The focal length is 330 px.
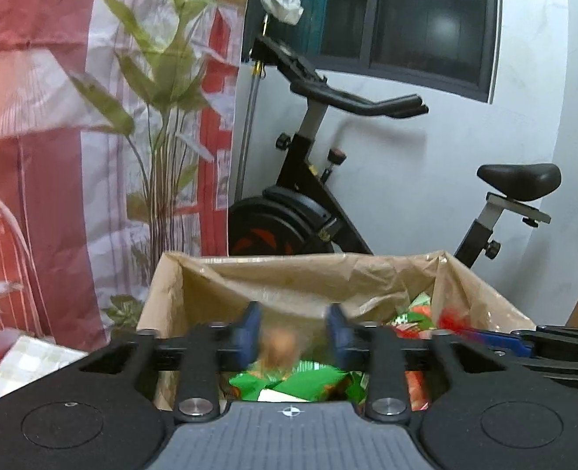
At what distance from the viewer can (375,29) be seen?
106.9 centimetres

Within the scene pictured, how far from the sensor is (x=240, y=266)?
29.6cm

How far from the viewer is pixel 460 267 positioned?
306mm

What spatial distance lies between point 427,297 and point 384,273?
6.1 centimetres

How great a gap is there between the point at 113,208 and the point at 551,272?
128.3 cm

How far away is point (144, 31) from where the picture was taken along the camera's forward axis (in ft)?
1.415

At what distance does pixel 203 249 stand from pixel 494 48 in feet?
3.751

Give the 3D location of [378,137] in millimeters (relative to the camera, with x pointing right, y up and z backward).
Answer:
(312, 340, -1077)

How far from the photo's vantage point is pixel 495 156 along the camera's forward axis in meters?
0.904

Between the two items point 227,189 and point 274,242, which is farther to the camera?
point 274,242

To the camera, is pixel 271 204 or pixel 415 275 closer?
pixel 415 275

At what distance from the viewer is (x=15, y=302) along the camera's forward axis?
367 millimetres

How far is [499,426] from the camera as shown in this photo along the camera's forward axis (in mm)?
46

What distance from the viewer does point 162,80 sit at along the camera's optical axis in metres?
0.509

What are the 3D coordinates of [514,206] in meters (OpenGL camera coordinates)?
(0.584, 0.073, -0.703)

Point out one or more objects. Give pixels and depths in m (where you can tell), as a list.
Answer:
- open cardboard box (176, 287): 0.262 m
- exercise bike (299, 217): 0.972 m
- small clear-wrapped snack (278, 346)
- printed curtain (36, 112): 0.324 m

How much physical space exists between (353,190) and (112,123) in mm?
886
